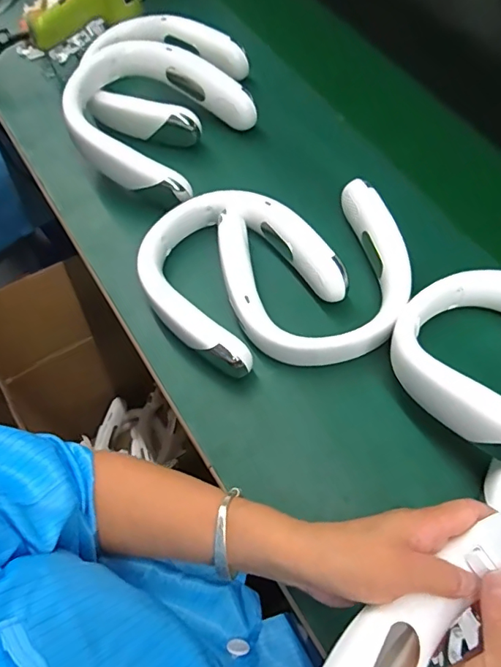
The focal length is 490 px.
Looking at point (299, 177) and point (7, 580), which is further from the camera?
point (299, 177)

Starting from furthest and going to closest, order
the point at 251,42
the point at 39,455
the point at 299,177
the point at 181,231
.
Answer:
the point at 251,42 > the point at 299,177 > the point at 181,231 > the point at 39,455

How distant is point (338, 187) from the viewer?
61.3 centimetres

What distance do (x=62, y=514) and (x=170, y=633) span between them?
4.07 inches

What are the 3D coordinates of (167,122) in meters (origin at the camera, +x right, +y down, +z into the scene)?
(-0.104, -0.263, 0.659)

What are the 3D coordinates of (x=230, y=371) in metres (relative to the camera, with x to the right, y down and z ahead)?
(-0.019, 0.041, 0.501)

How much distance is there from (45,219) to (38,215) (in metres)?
0.018

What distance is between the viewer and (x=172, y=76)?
2.252 feet

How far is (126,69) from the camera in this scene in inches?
26.52

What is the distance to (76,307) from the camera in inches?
37.31

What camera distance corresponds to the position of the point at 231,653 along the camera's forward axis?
40.3cm

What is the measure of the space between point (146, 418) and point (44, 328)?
1.167 feet

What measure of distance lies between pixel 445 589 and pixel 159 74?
67.7 centimetres

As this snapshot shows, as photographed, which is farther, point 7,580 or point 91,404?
point 91,404

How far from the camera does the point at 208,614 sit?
42.3 cm

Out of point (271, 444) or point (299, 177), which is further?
point (299, 177)

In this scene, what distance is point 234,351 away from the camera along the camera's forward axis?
48.5 centimetres

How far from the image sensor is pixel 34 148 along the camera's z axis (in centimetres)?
71.1

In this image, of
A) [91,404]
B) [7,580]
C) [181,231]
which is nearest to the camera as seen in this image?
[7,580]

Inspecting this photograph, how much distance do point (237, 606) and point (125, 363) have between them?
744 millimetres

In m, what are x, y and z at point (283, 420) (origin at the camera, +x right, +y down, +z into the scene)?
(0.036, 0.094, 0.514)

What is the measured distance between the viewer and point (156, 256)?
557 mm

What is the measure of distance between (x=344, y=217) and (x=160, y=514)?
0.399 m
